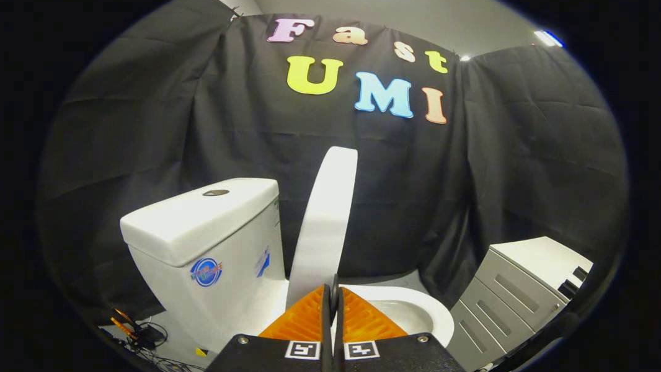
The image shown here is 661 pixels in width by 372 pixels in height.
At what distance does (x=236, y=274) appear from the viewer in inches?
9.74

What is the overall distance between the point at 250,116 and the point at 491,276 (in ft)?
4.046

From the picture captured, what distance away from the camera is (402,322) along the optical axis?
0.400m

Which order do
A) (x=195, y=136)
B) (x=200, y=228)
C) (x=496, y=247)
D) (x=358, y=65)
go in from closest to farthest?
(x=200, y=228) < (x=496, y=247) < (x=195, y=136) < (x=358, y=65)

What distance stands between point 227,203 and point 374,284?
3.575 ft

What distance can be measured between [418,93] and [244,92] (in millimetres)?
1034

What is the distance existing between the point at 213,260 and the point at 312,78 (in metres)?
1.121

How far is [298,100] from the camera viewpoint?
97.2 cm

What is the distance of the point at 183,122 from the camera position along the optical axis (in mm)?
776

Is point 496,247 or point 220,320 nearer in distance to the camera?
point 220,320

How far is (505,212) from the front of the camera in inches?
30.30

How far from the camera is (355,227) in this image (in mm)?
1064

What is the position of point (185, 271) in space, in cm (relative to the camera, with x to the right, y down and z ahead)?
(-14.8, 9.4, 14.8)

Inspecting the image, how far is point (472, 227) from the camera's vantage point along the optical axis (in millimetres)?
961

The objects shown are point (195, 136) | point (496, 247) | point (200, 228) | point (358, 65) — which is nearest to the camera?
point (200, 228)

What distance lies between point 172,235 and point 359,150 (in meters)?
0.976

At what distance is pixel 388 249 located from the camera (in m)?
1.118

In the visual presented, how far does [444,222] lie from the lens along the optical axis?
1121mm

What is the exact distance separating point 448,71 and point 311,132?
127.3 centimetres

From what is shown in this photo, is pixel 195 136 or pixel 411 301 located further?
pixel 195 136

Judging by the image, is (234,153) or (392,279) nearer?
(234,153)

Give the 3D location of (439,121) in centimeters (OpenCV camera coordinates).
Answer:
(69.6, -50.1, 112.7)

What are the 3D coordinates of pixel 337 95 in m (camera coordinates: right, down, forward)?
(0.035, -0.572, 1.011)
